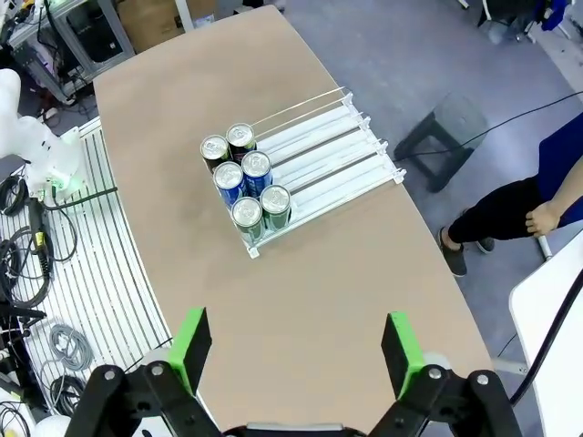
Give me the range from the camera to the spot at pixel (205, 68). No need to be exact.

79 cm.

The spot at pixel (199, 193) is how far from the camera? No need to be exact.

70 cm.

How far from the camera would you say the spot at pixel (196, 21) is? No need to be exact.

177 cm.

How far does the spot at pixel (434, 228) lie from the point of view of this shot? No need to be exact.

164 cm.

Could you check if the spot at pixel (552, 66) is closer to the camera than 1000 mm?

No.

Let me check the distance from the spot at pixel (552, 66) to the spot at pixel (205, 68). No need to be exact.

308 cm.

